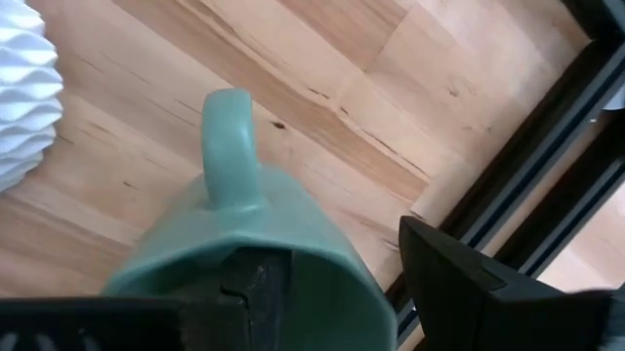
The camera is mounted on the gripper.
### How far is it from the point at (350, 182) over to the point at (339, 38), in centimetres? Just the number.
7

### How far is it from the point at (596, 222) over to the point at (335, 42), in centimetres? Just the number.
23

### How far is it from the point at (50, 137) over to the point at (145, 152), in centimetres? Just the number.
4

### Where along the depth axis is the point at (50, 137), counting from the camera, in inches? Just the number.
5

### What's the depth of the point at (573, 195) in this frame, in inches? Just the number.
8

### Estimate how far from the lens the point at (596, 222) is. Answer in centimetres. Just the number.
22

